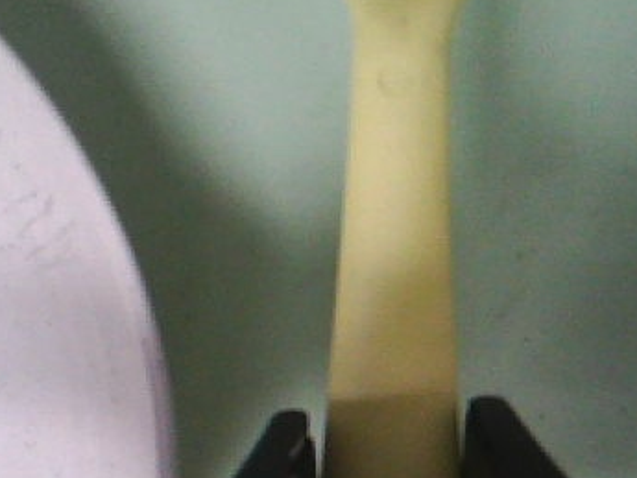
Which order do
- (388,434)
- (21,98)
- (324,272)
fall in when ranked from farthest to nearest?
(324,272), (21,98), (388,434)

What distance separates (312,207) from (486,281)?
0.033 metres

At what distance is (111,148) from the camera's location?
15.7 cm

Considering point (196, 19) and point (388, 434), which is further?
point (196, 19)

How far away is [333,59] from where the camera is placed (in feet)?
0.507

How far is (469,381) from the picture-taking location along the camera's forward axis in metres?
0.158

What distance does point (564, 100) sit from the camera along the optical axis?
15.3 centimetres

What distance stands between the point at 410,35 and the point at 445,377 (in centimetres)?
4.6

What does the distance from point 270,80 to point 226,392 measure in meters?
0.054

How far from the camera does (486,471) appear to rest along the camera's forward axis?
0.095m

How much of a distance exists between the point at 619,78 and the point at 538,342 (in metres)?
0.048

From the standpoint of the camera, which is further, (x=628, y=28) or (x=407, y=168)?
(x=628, y=28)

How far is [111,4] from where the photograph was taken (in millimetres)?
155

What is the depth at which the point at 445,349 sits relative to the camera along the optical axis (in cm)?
11.1

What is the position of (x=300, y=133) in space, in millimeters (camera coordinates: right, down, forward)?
(-3, -18, 156)

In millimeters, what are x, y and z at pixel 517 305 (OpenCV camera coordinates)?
(35, 12, 157)

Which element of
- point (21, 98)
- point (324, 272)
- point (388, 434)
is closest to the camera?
point (388, 434)

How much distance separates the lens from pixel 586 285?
0.511 feet

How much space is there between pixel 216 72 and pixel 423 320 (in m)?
0.066

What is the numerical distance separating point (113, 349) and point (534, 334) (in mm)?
70

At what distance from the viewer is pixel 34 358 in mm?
159

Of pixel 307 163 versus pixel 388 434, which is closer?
pixel 388 434

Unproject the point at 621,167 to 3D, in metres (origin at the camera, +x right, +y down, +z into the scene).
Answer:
(0.052, -0.012, 0.154)
